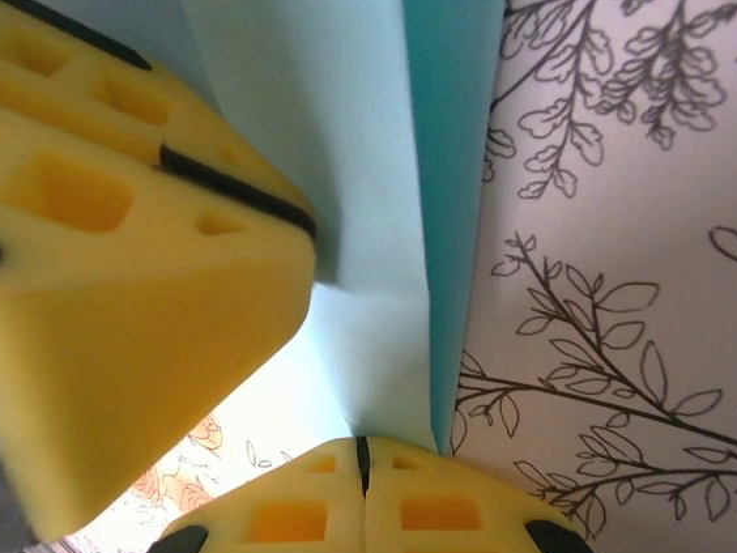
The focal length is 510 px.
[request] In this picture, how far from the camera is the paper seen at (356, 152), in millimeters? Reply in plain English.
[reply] The distance between the lens and the paper seen at (356, 152) is 64 mm.
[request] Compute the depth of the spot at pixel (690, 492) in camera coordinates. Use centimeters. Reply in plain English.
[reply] Seen from the camera, the spot at pixel (690, 492) lies at a depth of 6 cm.
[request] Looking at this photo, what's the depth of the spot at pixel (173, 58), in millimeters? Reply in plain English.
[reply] Looking through the camera, the spot at pixel (173, 58) is about 80 mm away.
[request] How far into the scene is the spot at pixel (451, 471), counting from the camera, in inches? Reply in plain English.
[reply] The spot at pixel (451, 471) lies at roughly 3 in from the camera.
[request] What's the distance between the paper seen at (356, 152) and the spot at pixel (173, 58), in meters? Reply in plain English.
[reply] The 3D distance between the paper seen at (356, 152) and the spot at pixel (173, 58) comes to 0.04 m.
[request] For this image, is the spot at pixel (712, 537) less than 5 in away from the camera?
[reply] yes
